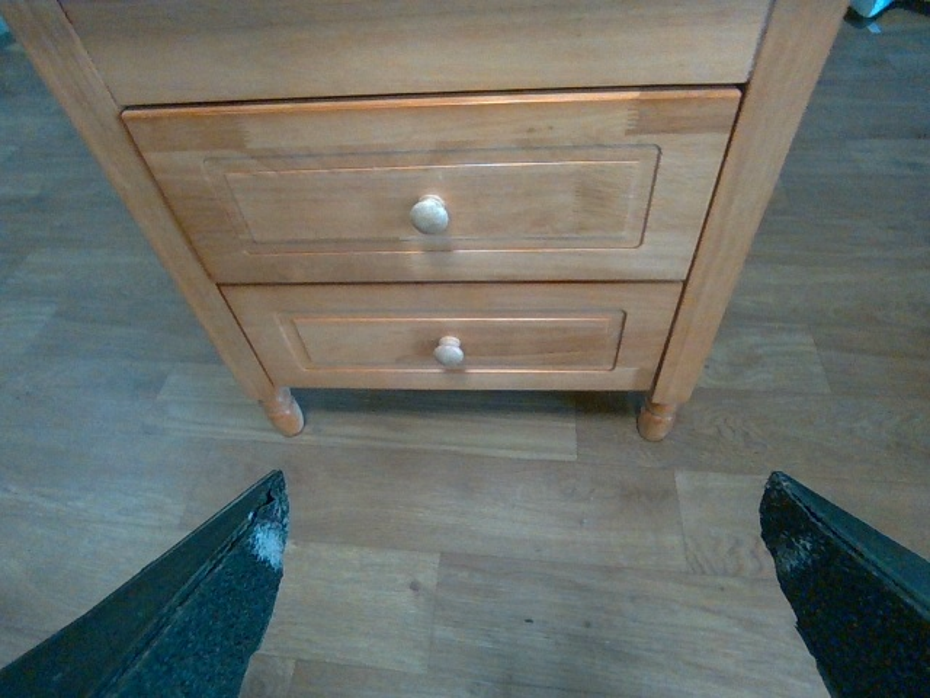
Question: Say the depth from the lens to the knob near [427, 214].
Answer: 0.380 m or so.

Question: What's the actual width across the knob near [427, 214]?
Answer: 0.025 m, roughly.

